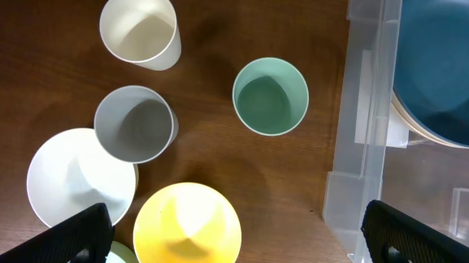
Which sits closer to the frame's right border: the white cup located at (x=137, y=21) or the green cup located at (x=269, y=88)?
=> the green cup
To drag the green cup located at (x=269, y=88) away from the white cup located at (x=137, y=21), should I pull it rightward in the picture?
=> yes
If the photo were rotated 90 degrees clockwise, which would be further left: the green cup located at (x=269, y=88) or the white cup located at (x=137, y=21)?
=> the green cup
